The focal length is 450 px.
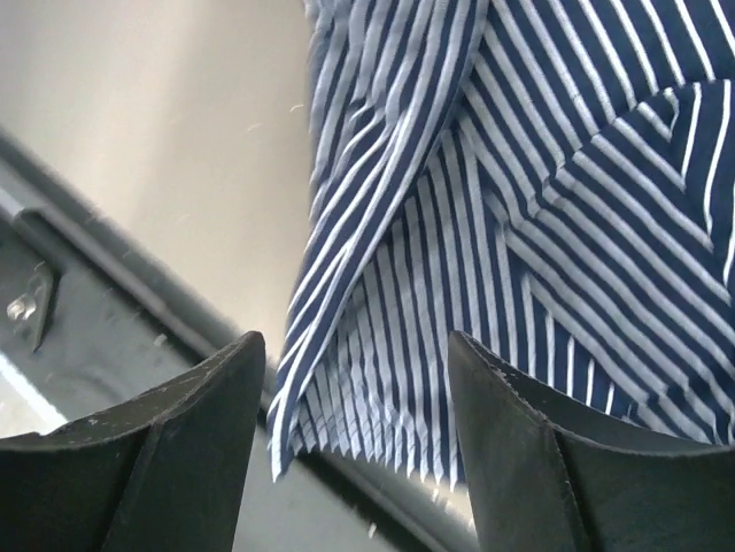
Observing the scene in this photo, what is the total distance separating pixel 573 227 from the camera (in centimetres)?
14.3

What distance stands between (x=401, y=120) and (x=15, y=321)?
0.940 ft

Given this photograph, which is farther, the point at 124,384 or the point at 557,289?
the point at 124,384

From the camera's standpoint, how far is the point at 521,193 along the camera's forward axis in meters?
0.149

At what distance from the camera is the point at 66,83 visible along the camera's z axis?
0.232 metres

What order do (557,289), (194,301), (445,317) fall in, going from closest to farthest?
(557,289)
(445,317)
(194,301)

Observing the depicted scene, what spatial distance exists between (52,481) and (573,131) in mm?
150

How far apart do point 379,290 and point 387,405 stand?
0.051 metres

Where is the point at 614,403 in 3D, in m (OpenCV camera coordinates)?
(0.085, 0.042, 0.152)

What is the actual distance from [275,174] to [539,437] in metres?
0.154

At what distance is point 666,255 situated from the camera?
13.5cm

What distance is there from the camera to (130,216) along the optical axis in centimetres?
23.6

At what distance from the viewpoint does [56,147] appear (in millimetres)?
247

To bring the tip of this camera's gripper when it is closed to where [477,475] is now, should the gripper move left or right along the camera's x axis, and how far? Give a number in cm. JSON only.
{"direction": "right", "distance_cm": 3.1}

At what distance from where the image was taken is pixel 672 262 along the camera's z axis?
5.32 inches

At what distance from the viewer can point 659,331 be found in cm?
14.2

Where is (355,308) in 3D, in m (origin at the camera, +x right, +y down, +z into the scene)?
(-0.005, 0.012, 0.188)

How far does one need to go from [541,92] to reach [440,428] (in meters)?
0.130

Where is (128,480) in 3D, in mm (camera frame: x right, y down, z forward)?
(-33, 28, 61)

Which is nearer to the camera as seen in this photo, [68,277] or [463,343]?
[463,343]

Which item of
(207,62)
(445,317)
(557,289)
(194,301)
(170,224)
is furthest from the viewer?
(194,301)

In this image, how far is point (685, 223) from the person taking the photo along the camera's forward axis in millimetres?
130

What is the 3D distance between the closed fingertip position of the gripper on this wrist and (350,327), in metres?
0.043

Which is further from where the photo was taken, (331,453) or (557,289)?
(331,453)

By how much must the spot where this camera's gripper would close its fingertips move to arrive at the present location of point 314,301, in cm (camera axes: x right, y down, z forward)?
(-1.8, -1.1, 3.3)

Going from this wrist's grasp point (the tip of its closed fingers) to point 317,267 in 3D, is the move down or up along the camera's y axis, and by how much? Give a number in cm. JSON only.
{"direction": "up", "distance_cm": 2.5}

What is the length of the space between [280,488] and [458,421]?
0.144m
